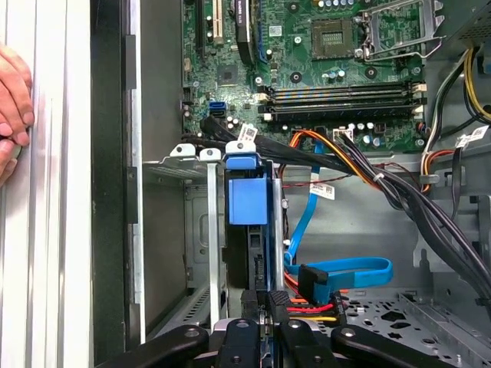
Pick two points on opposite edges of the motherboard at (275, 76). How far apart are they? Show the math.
Real size ≈ 24.8 cm
Endpoints: (183, 76), (423, 76)
Apparent size = 423 - 183 = 240 px
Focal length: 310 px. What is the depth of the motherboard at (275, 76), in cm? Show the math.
Depth = focal length * real size / apparent size = 310 * 24.8 / 240 = 32.0 cm
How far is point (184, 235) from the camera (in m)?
0.33
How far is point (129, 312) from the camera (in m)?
0.17
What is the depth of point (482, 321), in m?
0.23
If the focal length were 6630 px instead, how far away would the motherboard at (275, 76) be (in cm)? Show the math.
Depth = focal length * real size / apparent size = 6630 * 24.8 / 240 = 685.1 cm
